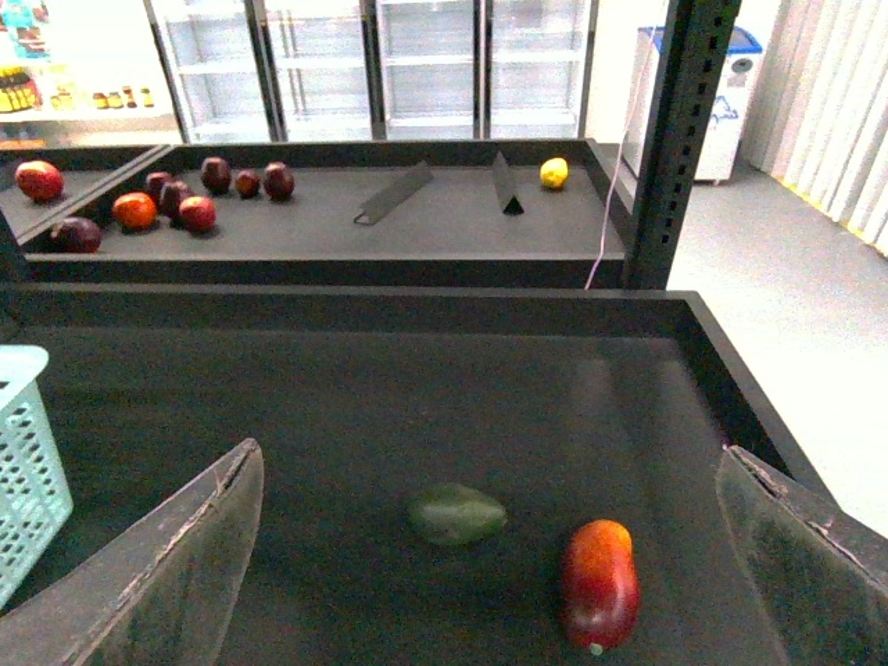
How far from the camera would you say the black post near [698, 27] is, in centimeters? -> 63.7cm
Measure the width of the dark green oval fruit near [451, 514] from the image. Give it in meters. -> 0.056m
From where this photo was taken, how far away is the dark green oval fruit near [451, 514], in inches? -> 20.7in
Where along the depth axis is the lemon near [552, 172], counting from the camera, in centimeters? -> 138.0cm
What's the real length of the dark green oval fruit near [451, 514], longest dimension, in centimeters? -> 9.3cm
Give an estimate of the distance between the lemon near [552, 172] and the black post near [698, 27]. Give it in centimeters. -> 74.5cm
